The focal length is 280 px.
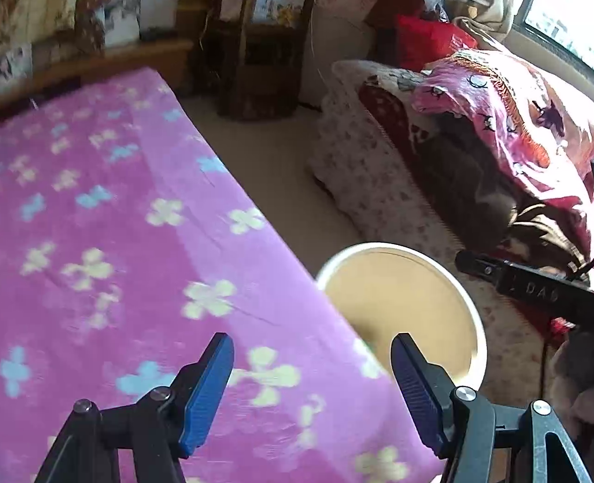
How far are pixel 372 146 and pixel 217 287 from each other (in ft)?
2.190

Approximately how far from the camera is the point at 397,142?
64.5 cm

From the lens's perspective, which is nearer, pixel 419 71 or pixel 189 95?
pixel 419 71

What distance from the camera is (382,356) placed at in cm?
52.8

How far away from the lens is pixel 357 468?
5.55 inches

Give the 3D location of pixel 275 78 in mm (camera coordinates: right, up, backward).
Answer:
(-111, 810, -1239)

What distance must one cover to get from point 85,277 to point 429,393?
0.253 m

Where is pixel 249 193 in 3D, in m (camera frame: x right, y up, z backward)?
(-0.165, 0.166, -0.971)

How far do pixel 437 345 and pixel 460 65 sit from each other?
637 mm

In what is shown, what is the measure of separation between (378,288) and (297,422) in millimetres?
334

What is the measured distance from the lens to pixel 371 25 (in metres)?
1.174

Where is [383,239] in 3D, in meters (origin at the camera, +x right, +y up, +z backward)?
(0.262, 0.009, -0.836)

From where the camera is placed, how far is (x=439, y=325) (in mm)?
413

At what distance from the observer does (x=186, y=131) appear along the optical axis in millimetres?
366

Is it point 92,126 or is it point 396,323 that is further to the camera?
point 396,323

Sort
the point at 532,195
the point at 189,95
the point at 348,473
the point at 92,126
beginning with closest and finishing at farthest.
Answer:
the point at 348,473 < the point at 92,126 < the point at 532,195 < the point at 189,95

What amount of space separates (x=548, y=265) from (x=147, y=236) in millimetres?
688

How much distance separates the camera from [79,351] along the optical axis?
15.2 cm

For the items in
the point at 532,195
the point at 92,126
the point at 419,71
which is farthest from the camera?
the point at 419,71

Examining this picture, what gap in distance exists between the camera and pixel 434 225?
629mm

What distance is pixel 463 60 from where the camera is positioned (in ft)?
1.667

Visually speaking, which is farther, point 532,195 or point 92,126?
point 532,195

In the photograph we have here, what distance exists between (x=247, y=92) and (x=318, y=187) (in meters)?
0.618
